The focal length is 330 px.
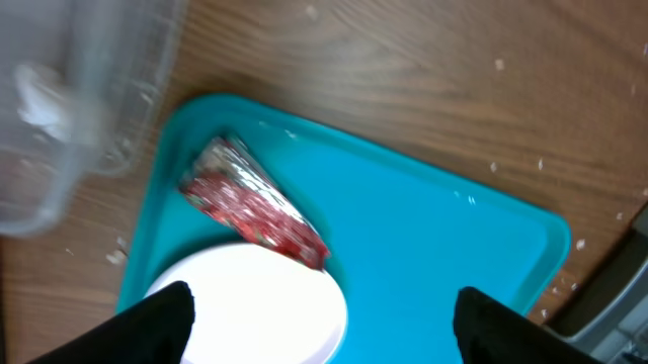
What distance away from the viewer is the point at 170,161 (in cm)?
24.6

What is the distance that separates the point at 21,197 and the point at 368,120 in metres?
0.275

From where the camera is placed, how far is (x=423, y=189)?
0.306 meters

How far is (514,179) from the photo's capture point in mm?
324

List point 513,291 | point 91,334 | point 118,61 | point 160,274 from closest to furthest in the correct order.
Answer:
point 91,334
point 118,61
point 160,274
point 513,291

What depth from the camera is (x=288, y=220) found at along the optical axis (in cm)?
26.7

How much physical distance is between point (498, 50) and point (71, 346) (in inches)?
12.55

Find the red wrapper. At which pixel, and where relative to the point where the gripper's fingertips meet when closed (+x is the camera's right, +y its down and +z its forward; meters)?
(254, 213), offset (-0.054, -0.010, 0.160)

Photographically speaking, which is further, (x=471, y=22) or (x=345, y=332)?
(x=345, y=332)

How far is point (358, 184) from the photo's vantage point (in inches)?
11.49

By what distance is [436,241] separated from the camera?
0.331 m

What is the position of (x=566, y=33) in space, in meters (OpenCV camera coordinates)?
(0.206, -0.127, 0.278)

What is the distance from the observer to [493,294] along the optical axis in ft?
1.230

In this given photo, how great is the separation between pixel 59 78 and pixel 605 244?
553mm

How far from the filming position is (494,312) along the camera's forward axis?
0.075 meters

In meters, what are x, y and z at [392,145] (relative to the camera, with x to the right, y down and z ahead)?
(0.058, -0.033, 0.286)

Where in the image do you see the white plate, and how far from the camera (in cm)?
(254, 304), 31.2 cm

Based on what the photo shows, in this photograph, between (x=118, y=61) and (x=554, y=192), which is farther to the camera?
(x=554, y=192)

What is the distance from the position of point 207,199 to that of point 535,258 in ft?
1.151
